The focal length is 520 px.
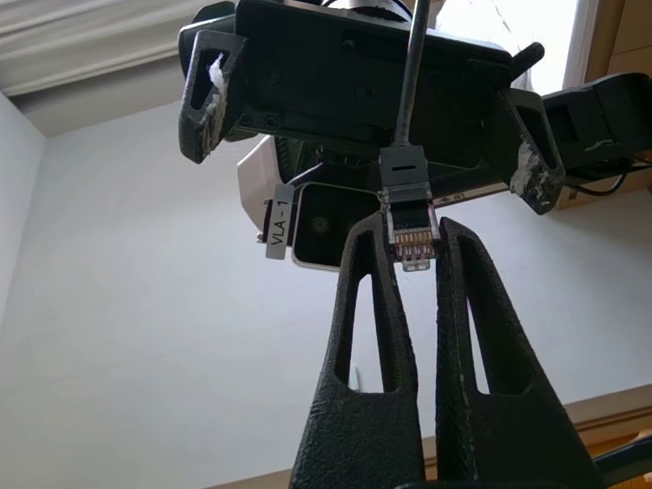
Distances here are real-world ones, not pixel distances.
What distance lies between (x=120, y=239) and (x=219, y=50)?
223.9cm

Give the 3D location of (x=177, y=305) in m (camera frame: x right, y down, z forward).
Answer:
(-0.556, 0.230, 2.006)

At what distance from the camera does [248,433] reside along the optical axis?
1656 mm

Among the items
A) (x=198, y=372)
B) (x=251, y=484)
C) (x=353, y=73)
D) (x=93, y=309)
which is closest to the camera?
(x=353, y=73)

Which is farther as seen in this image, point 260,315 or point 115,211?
point 115,211

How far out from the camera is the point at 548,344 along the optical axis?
5.240 ft

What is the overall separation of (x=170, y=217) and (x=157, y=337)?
1.865 ft

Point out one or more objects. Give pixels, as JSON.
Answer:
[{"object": "plug", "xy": [407, 230]}]

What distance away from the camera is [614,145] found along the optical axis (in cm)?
45.0

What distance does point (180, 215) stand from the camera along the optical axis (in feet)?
7.46

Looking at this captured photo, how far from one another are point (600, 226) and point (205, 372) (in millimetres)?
1487

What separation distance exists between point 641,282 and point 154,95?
7.847 ft

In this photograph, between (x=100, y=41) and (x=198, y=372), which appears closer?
(x=198, y=372)

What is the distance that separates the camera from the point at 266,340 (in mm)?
1829

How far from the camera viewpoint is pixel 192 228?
2.21 meters

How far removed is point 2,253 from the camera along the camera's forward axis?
2277mm

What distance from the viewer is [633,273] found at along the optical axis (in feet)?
5.45

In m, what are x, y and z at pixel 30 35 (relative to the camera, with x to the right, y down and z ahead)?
(-1.314, -0.931, 2.434)
